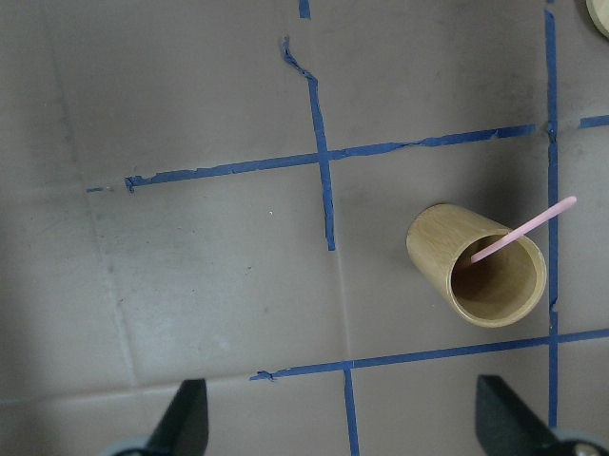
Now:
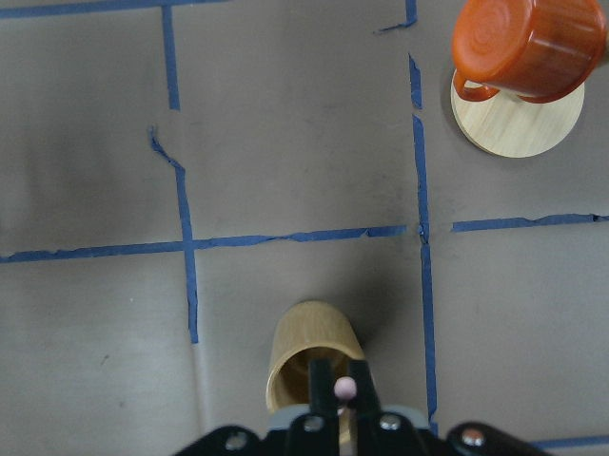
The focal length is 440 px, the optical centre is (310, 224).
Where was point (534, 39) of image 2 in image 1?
out of view
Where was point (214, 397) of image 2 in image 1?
[352, 298]
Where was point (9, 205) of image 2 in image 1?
[146, 127]
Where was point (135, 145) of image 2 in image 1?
[267, 59]
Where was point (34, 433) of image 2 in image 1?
[187, 341]
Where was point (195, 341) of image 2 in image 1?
[332, 249]
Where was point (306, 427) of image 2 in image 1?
on the gripper
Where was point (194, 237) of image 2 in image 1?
[328, 149]
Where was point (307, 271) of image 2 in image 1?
[438, 175]
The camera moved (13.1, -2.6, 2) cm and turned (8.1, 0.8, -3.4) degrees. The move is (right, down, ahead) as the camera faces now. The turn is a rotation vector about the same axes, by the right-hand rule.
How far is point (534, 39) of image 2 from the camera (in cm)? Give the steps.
Match in image 1: out of view, so can't triangulate
Estimated depth ≈ 26.8 cm
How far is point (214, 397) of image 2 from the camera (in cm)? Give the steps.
Match in image 1: (352, 298)
Lens distortion: small
Without the rotation = (352, 298) rotated by (-8.1, -0.8, 3.4) degrees = (341, 366)
Parallax in x = 341 − 214 = 127 px
Pixels from centre = 341 − 310 = 31 px
Depth = (focal length × move right − pixels from centre × move ahead) ÷ parallax = (440 × 13.1 − 31 × 2) ÷ 127 = (5764 − 62) ÷ 127 = 5702 ÷ 127 = 44.9 cm
